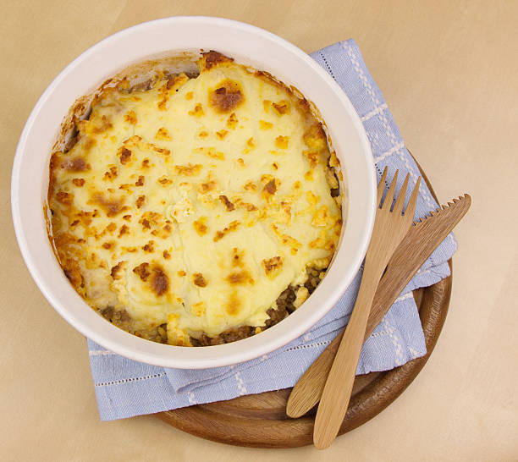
How far into the scene is the wooden knife, counting from the camera, in cm? Leave out the unit.
Answer: 53.7
What distance is there between the shepherd's pie at pixel [195, 204] and the wooden fork at pixel [361, 307], in cm? Leave out the unit.
Answer: 12.9
Whats the length of the wooden fork
I need it in cm. Leave out the unit.
Answer: 18.6
